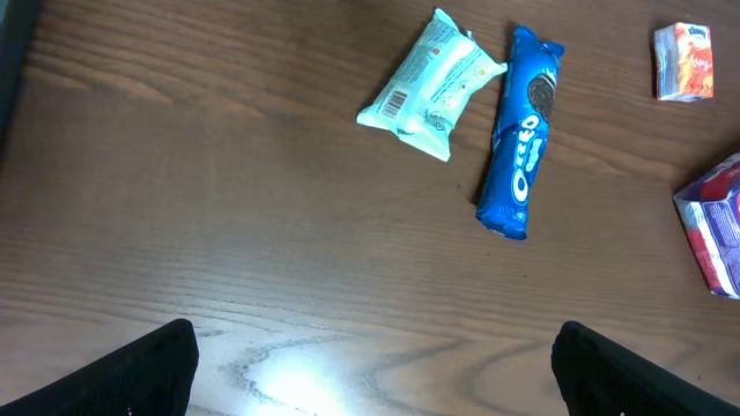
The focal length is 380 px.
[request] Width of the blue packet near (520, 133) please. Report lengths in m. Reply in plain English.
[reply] The blue packet near (520, 133) has a width of 0.044 meters.
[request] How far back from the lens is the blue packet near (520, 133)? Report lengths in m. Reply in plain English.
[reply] From where the picture was taken, the blue packet near (520, 133) is about 0.334 meters away.
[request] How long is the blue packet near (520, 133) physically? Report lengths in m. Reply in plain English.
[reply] Based on the photo, the length of the blue packet near (520, 133) is estimated at 0.178 meters.
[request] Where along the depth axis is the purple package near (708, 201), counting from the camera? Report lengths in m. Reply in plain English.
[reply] The camera sees the purple package near (708, 201) at a depth of 0.369 meters.
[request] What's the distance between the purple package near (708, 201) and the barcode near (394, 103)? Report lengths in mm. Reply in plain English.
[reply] A string stretched from the purple package near (708, 201) to the barcode near (394, 103) would measure 330 millimeters.
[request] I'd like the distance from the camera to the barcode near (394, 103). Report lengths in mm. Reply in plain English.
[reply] The barcode near (394, 103) lies at roughly 310 millimeters from the camera.
